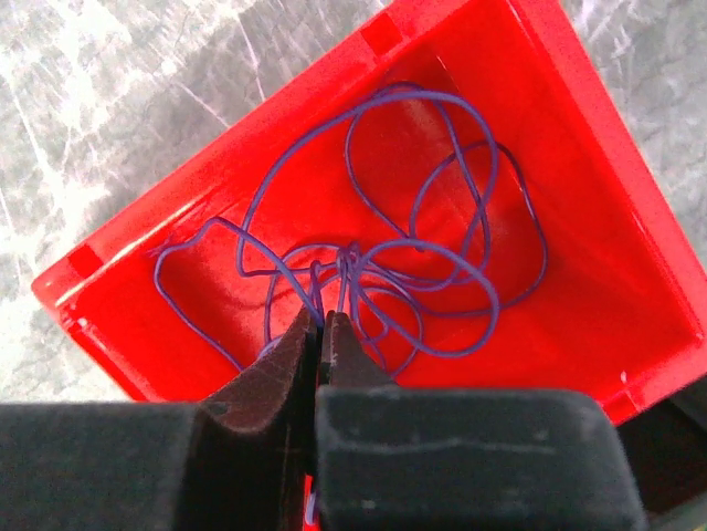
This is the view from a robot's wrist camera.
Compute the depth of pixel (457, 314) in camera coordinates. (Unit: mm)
200 millimetres
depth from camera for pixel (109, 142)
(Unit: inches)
7.3 inches
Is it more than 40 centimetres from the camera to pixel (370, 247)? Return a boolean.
false
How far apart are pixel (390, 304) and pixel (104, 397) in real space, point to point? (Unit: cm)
13.8 centimetres
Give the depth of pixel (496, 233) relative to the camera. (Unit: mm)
193 millimetres
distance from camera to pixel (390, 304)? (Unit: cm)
20.0 centimetres
